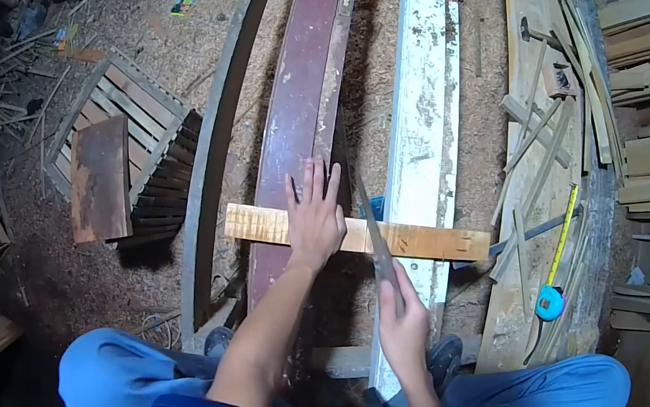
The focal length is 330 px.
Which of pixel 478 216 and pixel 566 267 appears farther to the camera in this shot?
pixel 478 216

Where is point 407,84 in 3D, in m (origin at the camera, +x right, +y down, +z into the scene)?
(0.160, -0.237, 0.605)

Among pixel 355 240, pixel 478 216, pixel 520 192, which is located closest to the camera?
pixel 355 240

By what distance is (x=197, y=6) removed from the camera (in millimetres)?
1133

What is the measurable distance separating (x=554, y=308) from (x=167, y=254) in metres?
1.267

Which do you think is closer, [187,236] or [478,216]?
[187,236]

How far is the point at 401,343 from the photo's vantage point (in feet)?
1.219

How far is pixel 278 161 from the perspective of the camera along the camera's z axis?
0.577 metres

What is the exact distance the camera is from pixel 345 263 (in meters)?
1.045

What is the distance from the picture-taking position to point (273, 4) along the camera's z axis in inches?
45.04

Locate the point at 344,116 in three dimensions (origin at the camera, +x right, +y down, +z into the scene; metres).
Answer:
(0.060, -0.285, 1.043)

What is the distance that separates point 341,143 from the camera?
1.052 meters

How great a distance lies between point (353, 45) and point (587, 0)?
85.2 cm

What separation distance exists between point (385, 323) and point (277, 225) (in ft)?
0.842

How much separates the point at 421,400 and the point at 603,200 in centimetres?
74.6

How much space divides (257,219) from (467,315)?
1001 mm

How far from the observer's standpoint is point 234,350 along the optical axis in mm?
300

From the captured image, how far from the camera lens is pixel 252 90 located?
1100 mm

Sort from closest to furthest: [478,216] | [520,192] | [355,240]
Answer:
1. [355,240]
2. [520,192]
3. [478,216]

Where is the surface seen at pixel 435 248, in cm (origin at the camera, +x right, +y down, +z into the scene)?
(20.6, 8.5, 58.2)

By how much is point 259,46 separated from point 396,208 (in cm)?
88.6

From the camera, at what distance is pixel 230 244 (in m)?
1.137
